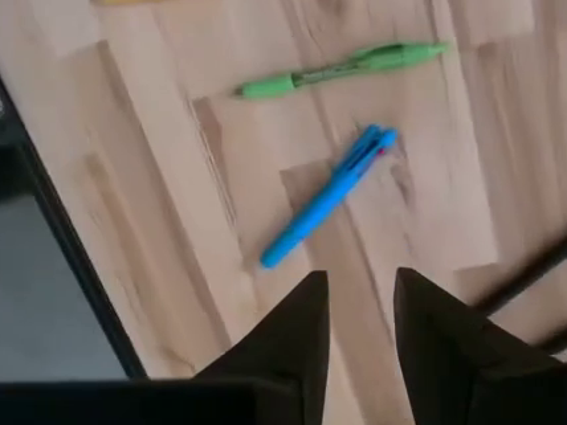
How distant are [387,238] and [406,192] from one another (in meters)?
0.037

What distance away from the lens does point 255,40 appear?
0.278m

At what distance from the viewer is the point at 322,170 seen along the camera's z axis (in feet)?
0.971

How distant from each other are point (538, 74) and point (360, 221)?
0.144m

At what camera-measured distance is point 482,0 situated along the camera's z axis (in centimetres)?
23.8

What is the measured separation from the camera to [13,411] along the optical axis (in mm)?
36

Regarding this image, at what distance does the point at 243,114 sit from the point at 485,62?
15.8 centimetres

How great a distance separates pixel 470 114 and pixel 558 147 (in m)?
0.058

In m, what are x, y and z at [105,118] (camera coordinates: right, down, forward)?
(-0.130, -0.069, 0.323)

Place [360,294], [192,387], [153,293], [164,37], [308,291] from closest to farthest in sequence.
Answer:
[192,387]
[308,291]
[164,37]
[360,294]
[153,293]

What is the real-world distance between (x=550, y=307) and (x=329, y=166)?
0.610 feet

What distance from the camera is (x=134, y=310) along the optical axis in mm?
378

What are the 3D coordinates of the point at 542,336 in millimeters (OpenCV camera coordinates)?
(188, 91, 295)

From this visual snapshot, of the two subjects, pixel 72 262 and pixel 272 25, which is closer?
pixel 272 25

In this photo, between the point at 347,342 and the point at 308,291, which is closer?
the point at 308,291

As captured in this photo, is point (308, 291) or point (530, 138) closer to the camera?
point (308, 291)

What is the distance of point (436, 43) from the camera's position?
250 millimetres

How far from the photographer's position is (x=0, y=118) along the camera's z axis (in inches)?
13.05

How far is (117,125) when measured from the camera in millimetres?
323

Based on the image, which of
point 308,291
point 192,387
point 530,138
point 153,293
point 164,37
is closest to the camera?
point 192,387

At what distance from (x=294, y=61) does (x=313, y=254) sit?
137 millimetres

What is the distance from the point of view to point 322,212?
0.968 ft

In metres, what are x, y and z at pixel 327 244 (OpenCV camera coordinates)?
(0.033, 0.023, 0.313)
